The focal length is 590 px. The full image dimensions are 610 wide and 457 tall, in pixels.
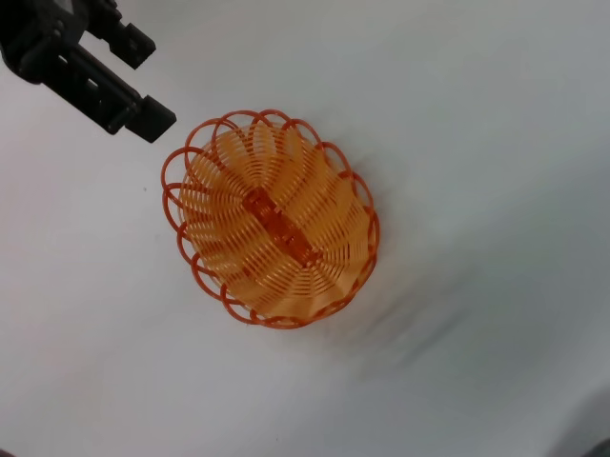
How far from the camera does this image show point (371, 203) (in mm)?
354

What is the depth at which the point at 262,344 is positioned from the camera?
14.33 inches

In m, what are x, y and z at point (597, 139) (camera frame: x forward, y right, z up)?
(0.338, 0.174, 0.047)

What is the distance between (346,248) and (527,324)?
10.8 centimetres

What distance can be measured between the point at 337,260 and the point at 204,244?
0.077m

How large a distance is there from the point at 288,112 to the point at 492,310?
0.174m

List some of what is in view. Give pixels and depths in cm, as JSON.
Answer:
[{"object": "basket", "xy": [272, 229], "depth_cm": 34.3}]

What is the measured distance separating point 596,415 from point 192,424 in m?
0.229

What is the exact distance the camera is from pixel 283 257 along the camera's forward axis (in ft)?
1.118

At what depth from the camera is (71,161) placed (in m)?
0.416

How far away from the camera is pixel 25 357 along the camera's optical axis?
0.400 metres

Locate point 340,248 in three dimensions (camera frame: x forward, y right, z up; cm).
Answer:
(34.1, 3.0, -1.5)

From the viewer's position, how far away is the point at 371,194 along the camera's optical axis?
1.187ft

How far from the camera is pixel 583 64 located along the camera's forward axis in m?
0.347

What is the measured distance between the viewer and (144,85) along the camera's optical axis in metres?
0.411
